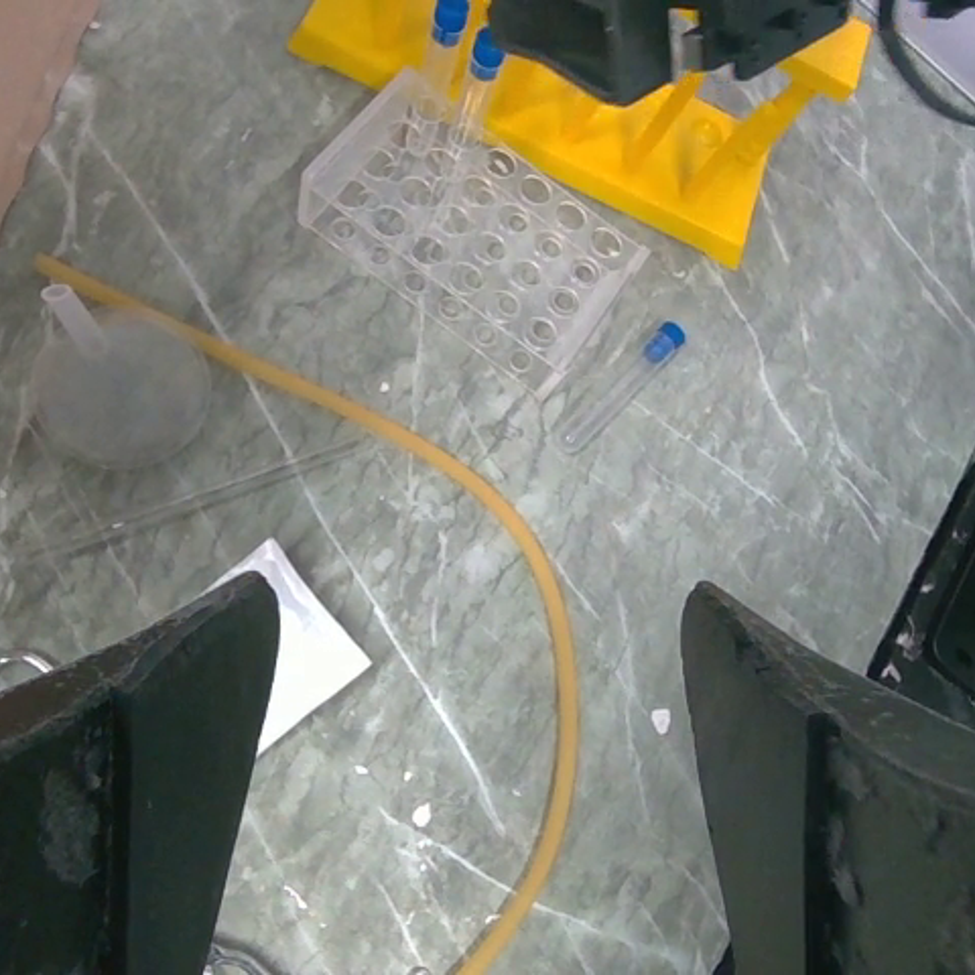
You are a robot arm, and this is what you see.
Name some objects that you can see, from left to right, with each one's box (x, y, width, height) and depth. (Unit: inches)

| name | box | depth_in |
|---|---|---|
| clear glass stirring rod | [10, 441, 358, 122] | 13.2 |
| clear plastic funnel | [30, 286, 181, 183] | 13.3 |
| clear plastic tube rack | [299, 71, 349, 327] | 15.7 |
| blue-capped test tube | [420, 0, 49, 120] | 13.7 |
| blue-capped test tube | [559, 321, 128, 132] | 15.4 |

